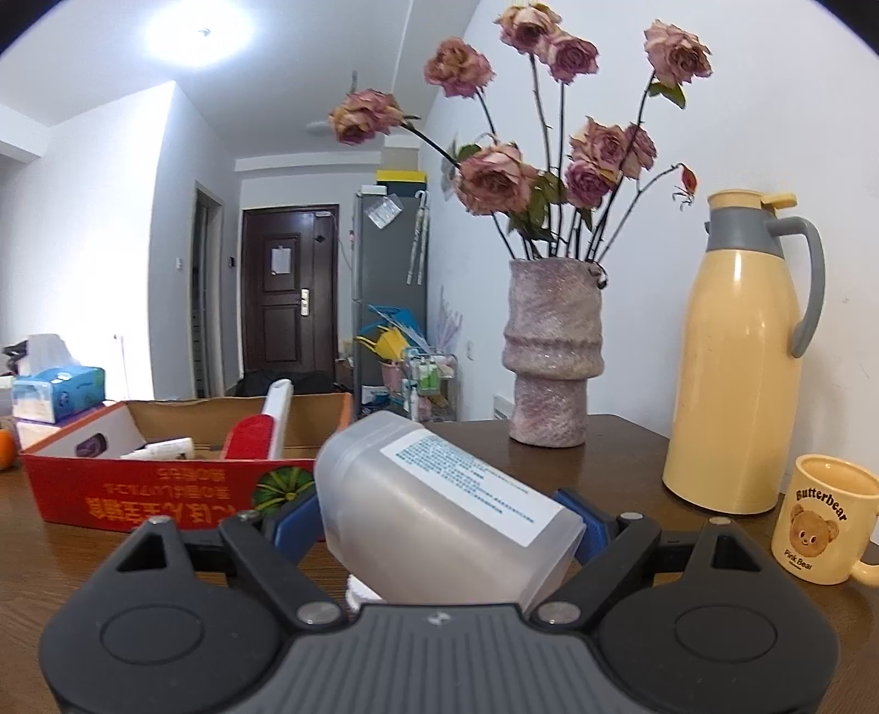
Is the pink vase too wide to fit between gripper fingers opened all the way to 0.06 metres? (Y/N)
=> Y
Across the image, toward the red cardboard box near column 102, row 492, which way does the pink vase need to go? Left or right?
=> Left
In terms of the image's left and right, which way does the frosted plastic bottle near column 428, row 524 go to reach the red cardboard box near column 102, row 492?
=> Left
The frosted plastic bottle is fixed. To meet it, should the red cardboard box near column 102, row 492 go farther from the camera or closer to the camera? Reply with one of those two words.
=> Closer
Is the pink vase down or up from the red cardboard box near column 102, row 492, going by the image?
=> Up
Does sliding the red cardboard box near column 102, row 492 across to the pink vase bring it closer to the camera or take it farther from the camera?
=> Farther
